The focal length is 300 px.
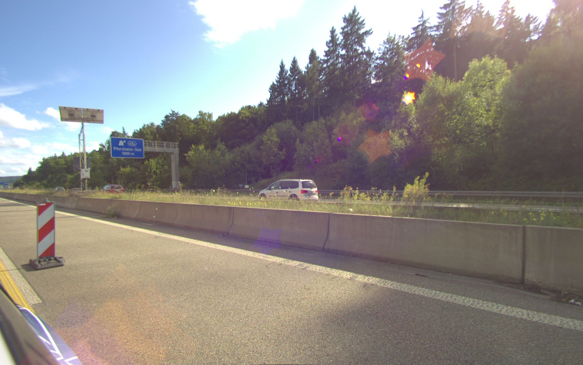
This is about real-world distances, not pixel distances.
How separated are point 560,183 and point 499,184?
3.40 metres

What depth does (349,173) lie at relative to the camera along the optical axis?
1223 inches

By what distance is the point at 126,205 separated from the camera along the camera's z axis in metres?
15.0

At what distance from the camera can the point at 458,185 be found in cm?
2460

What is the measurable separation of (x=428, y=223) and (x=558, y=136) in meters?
20.3

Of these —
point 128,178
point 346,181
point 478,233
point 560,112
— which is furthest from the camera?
point 128,178

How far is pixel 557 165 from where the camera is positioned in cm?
2061

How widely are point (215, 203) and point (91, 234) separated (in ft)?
13.0

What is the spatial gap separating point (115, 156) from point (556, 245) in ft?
167

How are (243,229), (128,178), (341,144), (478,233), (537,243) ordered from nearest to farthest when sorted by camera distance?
(537,243), (478,233), (243,229), (341,144), (128,178)

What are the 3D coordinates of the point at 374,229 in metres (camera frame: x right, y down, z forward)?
(1.74, 0.92, 6.05)

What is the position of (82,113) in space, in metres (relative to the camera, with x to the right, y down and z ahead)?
(-15.42, -4.98, 22.84)

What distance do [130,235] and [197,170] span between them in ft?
143

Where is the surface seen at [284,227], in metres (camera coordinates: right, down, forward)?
(-0.08, 1.13, 7.69)

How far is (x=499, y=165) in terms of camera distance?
22942mm

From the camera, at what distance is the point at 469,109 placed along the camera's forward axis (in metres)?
23.9

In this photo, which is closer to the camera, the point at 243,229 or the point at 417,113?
the point at 243,229

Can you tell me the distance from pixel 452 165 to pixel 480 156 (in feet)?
9.22

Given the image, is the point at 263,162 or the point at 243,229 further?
the point at 263,162

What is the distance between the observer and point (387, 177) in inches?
1172

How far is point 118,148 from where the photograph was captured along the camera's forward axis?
151 ft

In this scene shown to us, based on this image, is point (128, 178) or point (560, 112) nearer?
point (560, 112)

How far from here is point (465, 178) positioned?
23812mm
